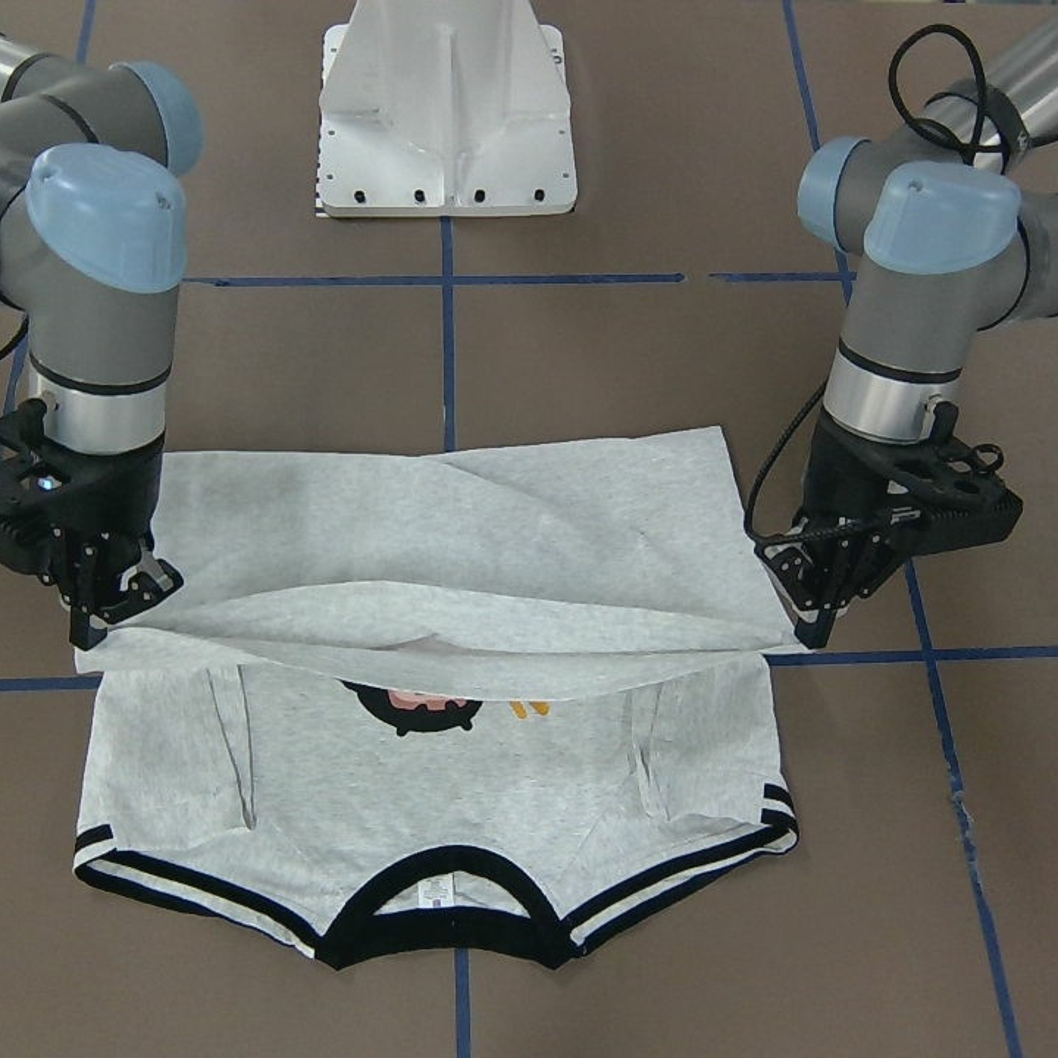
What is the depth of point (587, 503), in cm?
89.7
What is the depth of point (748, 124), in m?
1.108
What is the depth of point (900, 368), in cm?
59.7
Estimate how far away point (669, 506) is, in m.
0.895
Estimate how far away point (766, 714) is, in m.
0.812
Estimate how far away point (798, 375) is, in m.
0.970
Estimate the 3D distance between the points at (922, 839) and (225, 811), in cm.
53.8
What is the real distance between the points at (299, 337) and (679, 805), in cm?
55.0
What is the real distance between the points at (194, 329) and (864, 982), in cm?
80.1
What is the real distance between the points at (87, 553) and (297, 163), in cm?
58.1
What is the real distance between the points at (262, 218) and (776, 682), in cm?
67.0
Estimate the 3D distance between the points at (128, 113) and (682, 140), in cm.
64.6
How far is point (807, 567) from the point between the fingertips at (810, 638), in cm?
6.6
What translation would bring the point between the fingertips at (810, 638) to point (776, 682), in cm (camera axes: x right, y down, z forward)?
-0.5, 4.4, 8.1
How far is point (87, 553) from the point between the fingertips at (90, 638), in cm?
10.2
